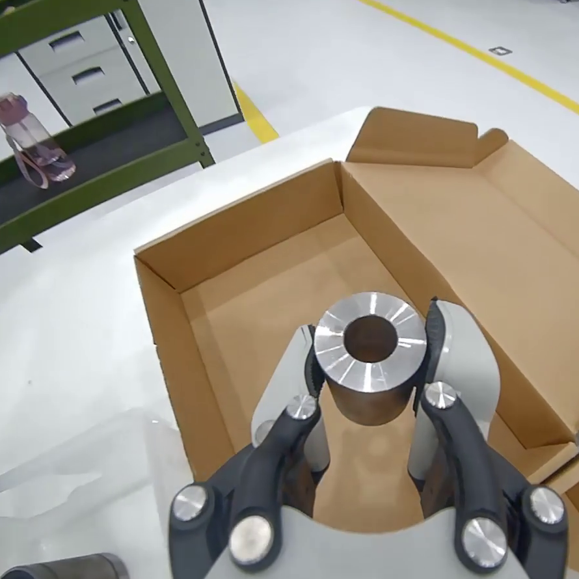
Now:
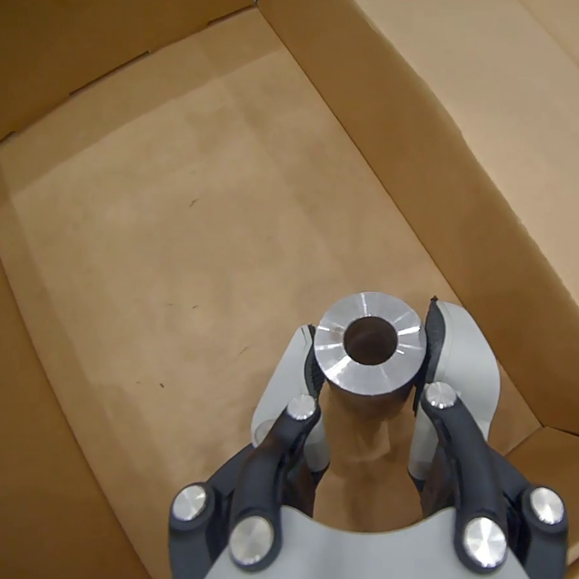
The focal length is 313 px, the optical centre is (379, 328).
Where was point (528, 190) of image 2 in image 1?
[485, 308]
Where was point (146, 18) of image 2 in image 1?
[288, 223]
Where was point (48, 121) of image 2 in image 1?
[227, 273]
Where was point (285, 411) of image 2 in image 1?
on the gripper
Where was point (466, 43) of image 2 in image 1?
[455, 236]
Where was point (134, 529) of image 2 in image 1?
hidden
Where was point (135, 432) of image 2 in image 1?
hidden
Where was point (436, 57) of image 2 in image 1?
[438, 249]
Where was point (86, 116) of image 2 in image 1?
[250, 272]
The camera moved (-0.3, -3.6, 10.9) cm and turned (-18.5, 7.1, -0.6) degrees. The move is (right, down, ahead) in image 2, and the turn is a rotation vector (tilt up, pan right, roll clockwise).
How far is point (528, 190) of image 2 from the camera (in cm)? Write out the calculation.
Match in image 1: (485, 308)
Lens distortion: too large to triangulate
Depth ≈ 10.8 cm
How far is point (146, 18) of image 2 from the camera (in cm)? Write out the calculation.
Match in image 1: (288, 223)
Lens distortion: too large to triangulate
Depth ≈ 16.0 cm
